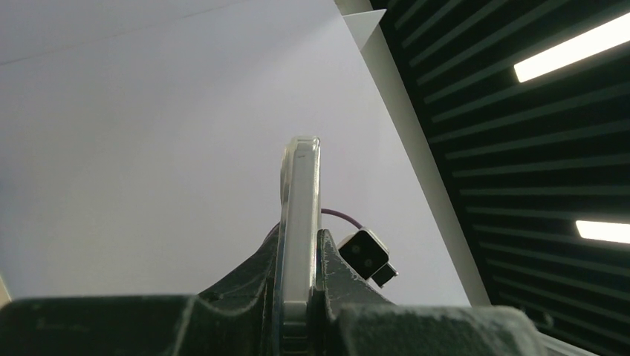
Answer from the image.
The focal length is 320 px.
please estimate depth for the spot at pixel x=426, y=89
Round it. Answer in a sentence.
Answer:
The camera sees the spot at pixel x=426, y=89 at a depth of 288 cm.
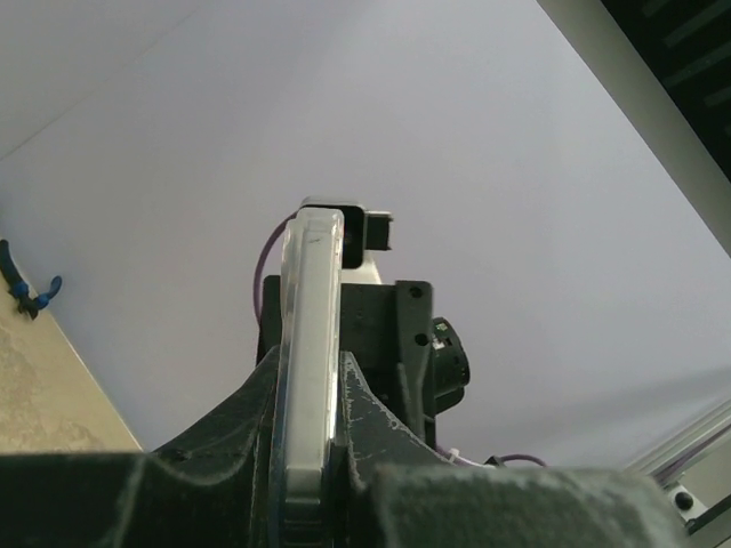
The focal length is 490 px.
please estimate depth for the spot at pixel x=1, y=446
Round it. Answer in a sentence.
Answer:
The camera sees the spot at pixel x=1, y=446 at a depth of 51 cm.
